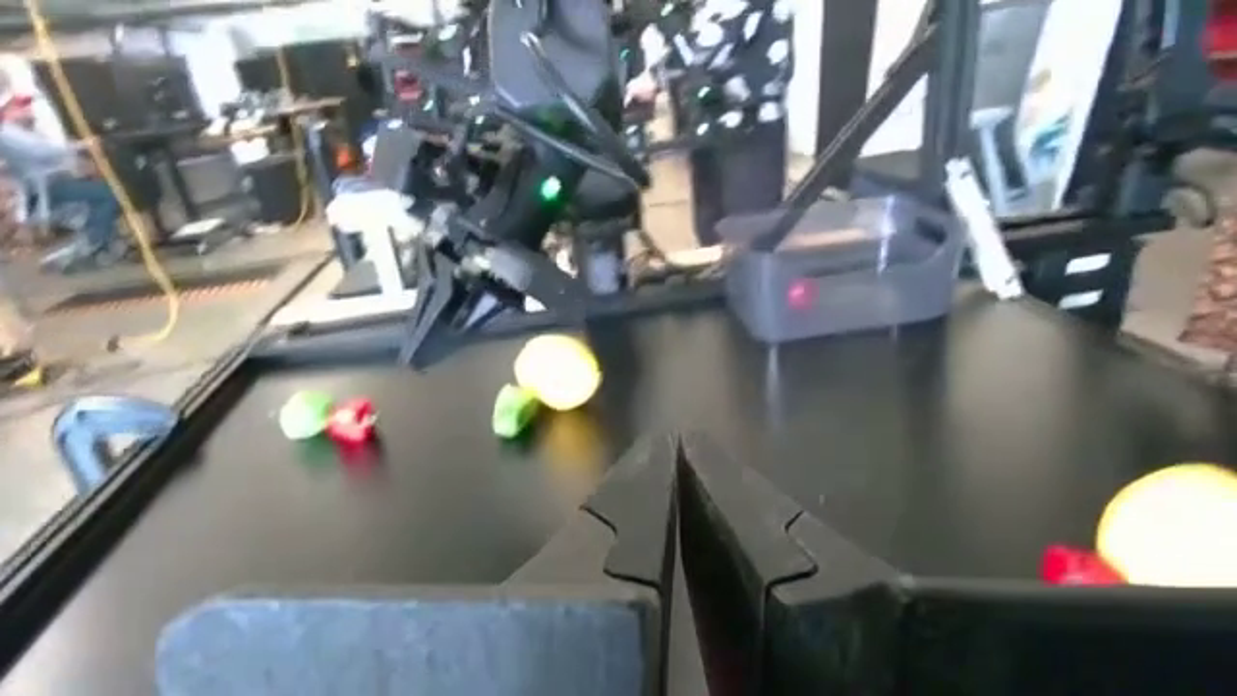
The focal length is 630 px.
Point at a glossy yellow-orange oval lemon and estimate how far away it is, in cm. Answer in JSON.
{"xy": [555, 360], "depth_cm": 46.7}
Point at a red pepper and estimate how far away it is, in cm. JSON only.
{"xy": [354, 416], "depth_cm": 46.5}
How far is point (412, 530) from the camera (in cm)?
37.2
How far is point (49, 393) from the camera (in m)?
2.789
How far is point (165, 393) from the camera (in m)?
2.643
